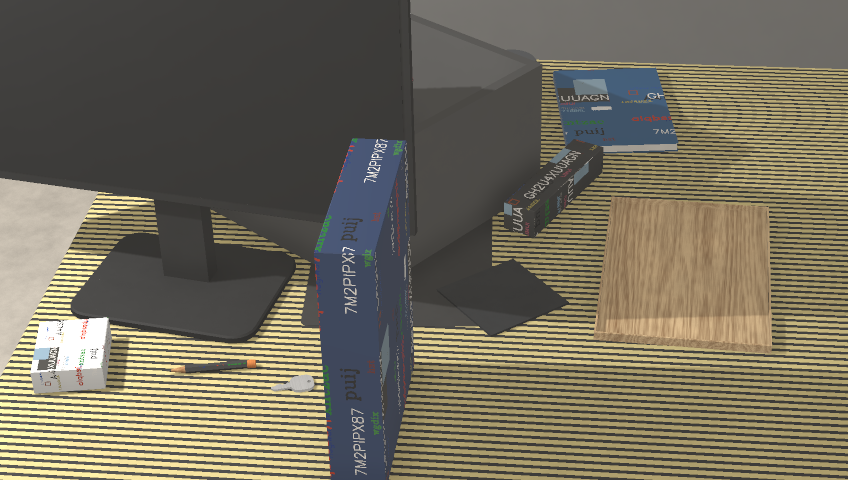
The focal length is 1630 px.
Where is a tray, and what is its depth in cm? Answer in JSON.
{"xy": [686, 275], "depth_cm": 183.3}
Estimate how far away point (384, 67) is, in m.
1.603
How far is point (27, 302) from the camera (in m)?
3.279
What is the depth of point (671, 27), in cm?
230.1
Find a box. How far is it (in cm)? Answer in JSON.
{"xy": [71, 355], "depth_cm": 169.4}
